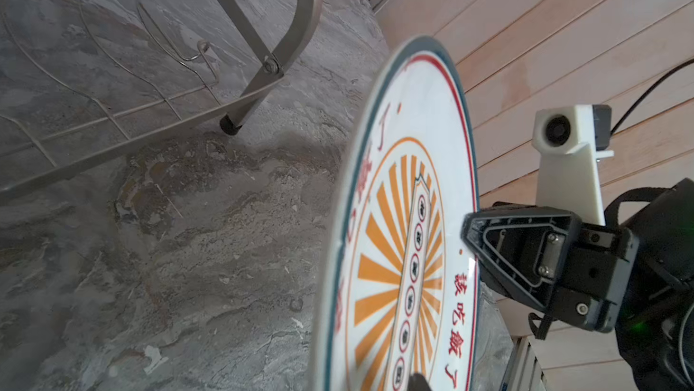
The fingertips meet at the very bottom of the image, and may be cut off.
- What's the horizontal offset of the plate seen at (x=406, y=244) from the tool tip in this view in mm? A rough figure will do.
- right 12 millimetres
- how much further does the gripper need to advance to be level with the plate
Give it in mm. A rough figure will do.
- 33 millimetres
- wrist cam: the plate above or below the jaws' center line, how far
Give it in mm. A rough figure will do.
- up 26 millimetres
